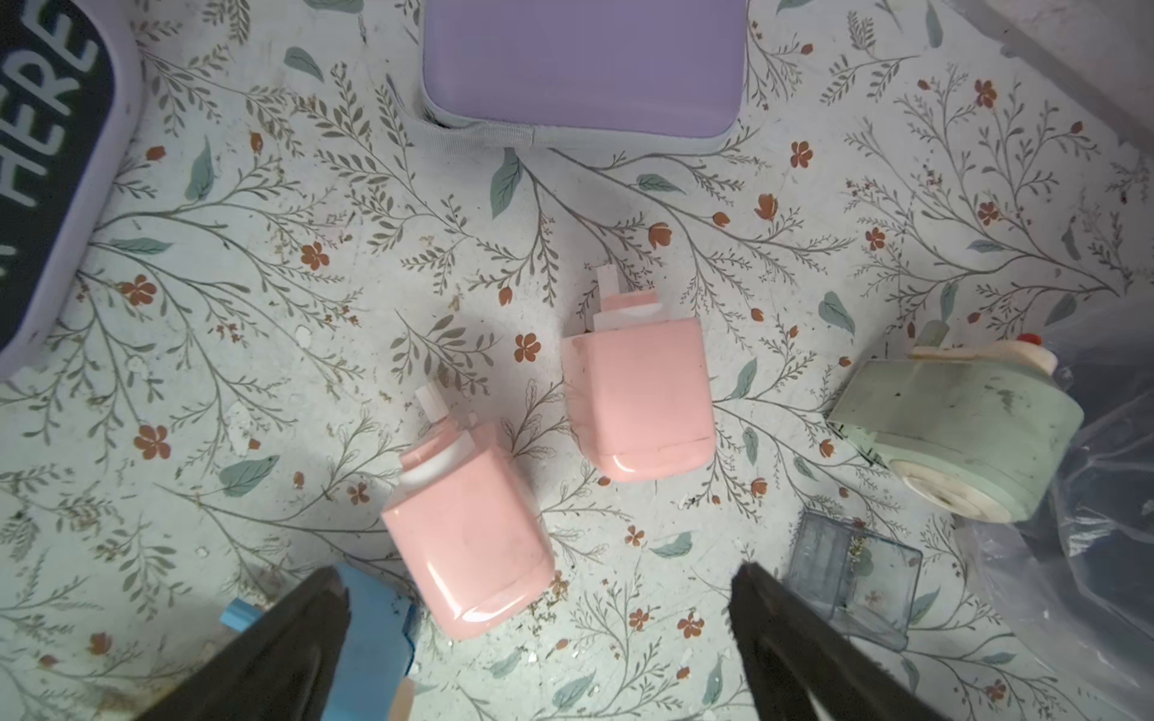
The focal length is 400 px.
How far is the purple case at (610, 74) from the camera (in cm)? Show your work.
Actual size ≈ 16.2 cm
Opposite edges: (422, 74), (743, 74)
Size in the image = 743 − 422 = 321 px
Distance = focal length × actual size / size in the image = 400 × 16.2 / 321 = 20.2 cm
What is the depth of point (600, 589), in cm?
24.7
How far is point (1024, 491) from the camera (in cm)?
17.6
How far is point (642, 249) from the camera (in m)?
0.247
